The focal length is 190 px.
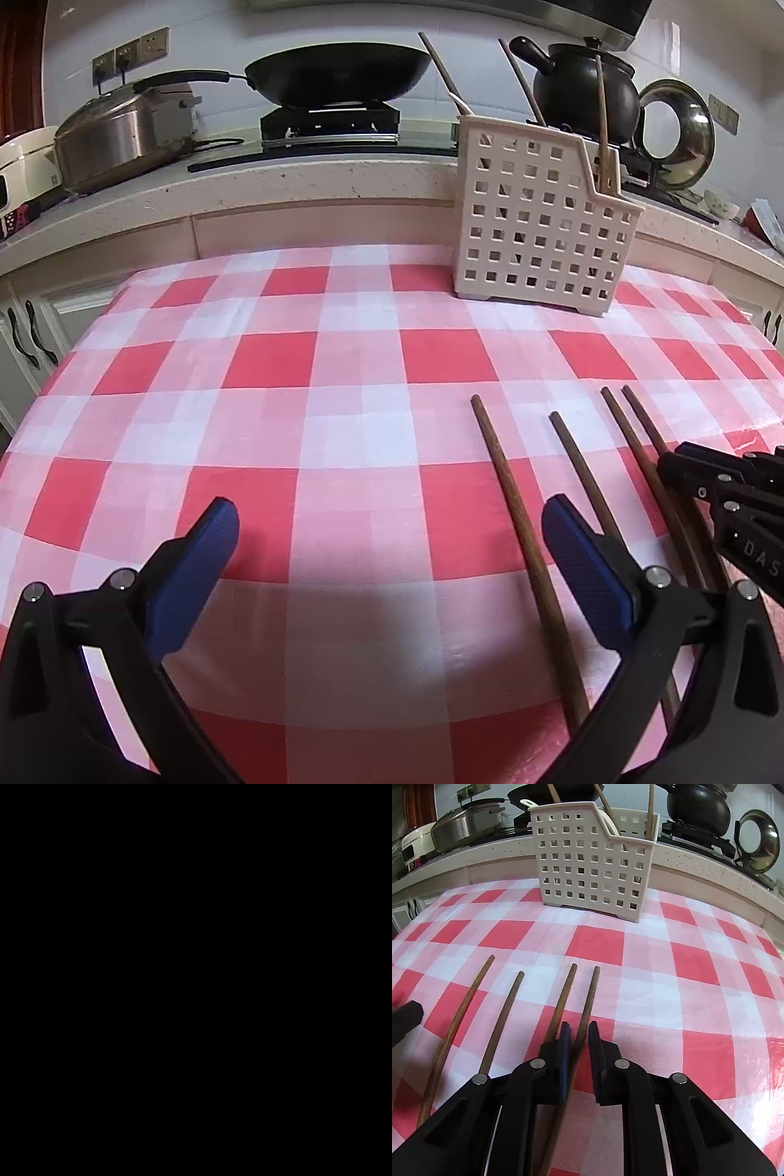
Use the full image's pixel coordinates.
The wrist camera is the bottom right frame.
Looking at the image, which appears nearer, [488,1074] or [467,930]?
[488,1074]

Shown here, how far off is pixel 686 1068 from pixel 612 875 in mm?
204

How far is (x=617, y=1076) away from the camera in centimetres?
7.3

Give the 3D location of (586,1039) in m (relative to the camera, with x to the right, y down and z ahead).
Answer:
(0.000, 0.042, 0.128)

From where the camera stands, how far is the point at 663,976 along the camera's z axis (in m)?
0.169

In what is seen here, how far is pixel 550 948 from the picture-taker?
19.0cm

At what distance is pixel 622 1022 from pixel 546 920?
16.0 centimetres

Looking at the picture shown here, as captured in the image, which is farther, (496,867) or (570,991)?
(496,867)

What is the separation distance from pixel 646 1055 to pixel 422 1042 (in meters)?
0.191

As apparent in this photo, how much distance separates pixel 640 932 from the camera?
0.702ft

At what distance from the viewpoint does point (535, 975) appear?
0.165m

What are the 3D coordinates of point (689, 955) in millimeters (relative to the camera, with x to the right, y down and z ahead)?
(118, -28, 191)

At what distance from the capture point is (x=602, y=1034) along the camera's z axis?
0.130 metres

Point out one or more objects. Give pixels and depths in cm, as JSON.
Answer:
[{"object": "red-and-white checked tablecloth", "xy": [682, 965], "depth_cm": 18.0}, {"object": "white perforated utensil basket", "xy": [591, 866], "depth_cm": 18.7}]

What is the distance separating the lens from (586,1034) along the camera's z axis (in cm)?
13.0

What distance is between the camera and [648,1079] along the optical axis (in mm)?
67

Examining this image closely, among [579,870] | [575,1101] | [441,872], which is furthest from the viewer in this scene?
[441,872]

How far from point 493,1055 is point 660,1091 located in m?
0.111
